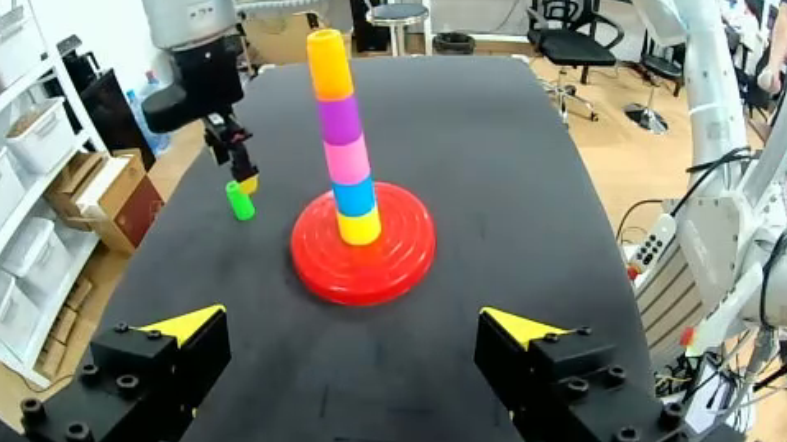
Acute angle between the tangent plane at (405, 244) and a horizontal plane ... 3°
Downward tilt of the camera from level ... 46°
